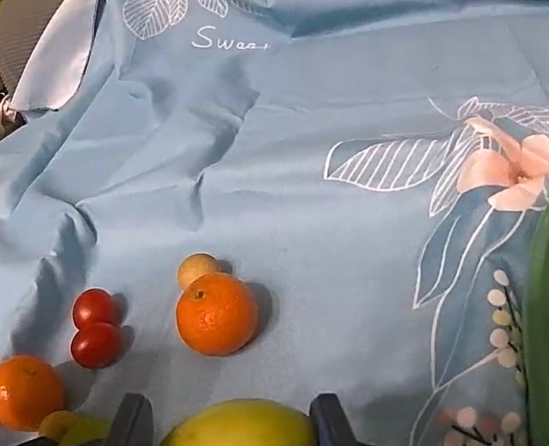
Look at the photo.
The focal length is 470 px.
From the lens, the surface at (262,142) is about three hundred forty-five millimetres away.
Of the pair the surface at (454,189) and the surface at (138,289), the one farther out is the surface at (138,289).
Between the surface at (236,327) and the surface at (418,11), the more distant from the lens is the surface at (418,11).
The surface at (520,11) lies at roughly four hundred thirteen millimetres from the camera.
